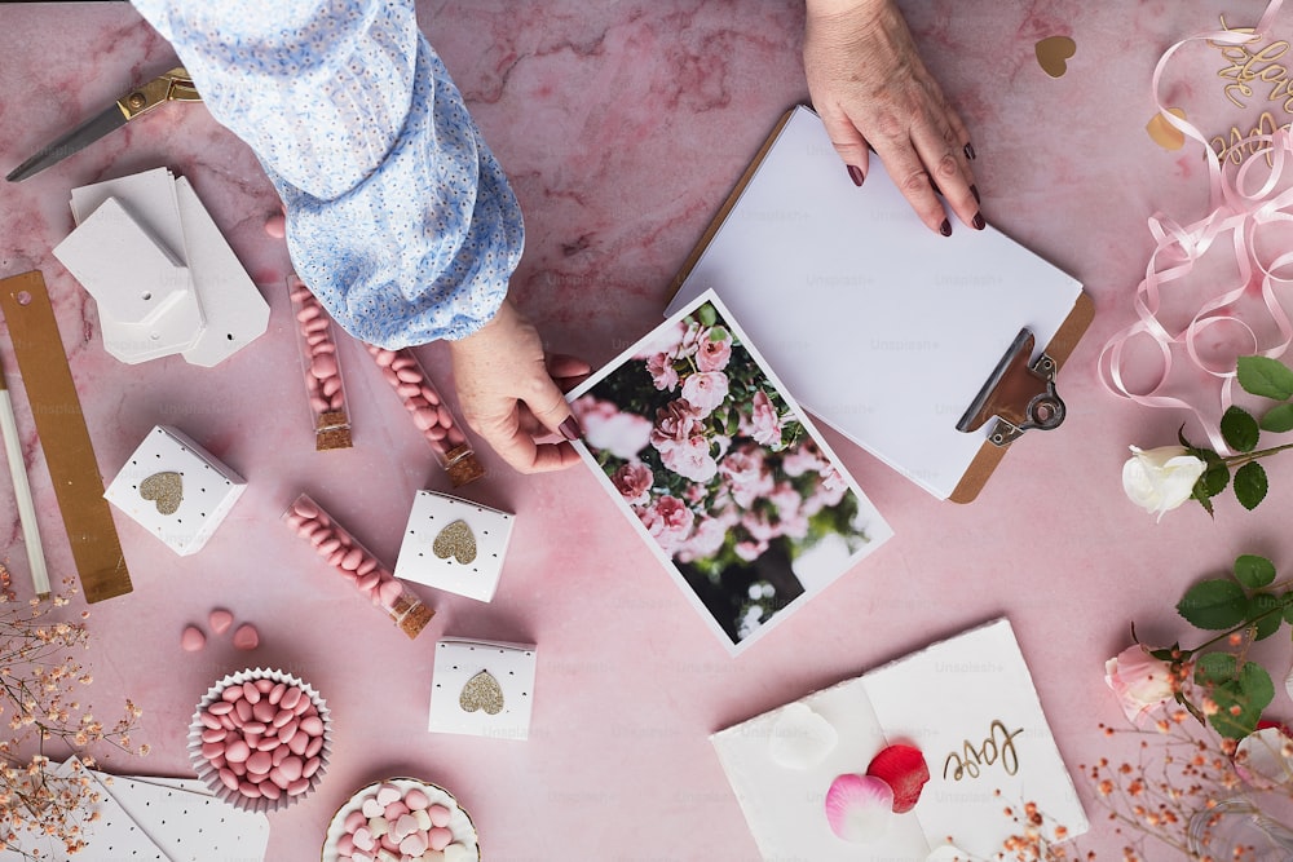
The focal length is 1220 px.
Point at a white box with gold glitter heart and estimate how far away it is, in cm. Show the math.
Position in the image: (175, 490)
Endpoints: (127, 460), (223, 518)
Apparent span = √((223 - 127)² + (518 - 460)²) = 112 px
Physical span ≈ 7.1 cm
Depth = focal length × physical span / apparent span = 1220 × 7.1 / 112 = 77.3 cm
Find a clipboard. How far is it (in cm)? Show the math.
Position in the image: (890, 312)
Endpoints: (727, 199), (1049, 428)
Apparent span = √((1049 - 727)² + (428 - 199)²) = 395 px
Physical span ≈ 25.4 cm
Depth = focal length × physical span / apparent span = 1220 × 25.4 / 395 = 78.5 cm
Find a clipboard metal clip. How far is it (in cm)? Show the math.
Position in the image: (1016, 396)
Endpoints: (988, 440), (1045, 354)
Apparent span = √((1045 - 988)² + (440 - 354)²) = 103 px
Physical span ≈ 6.5 cm
Depth = focal length × physical span / apparent span = 1220 × 6.5 / 103 = 77.0 cm
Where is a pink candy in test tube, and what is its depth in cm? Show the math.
Position in the image: (320, 368)
Endpoints: (294, 273), (336, 447)
Apparent span = √((336 - 294)² + (447 - 273)²) = 179 px
Physical span ≈ 11.7 cm
Depth = focal length × physical span / apparent span = 1220 × 11.7 / 179 = 79.7 cm
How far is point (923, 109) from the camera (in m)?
0.77
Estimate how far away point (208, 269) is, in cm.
80.0
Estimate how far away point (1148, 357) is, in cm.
79.2
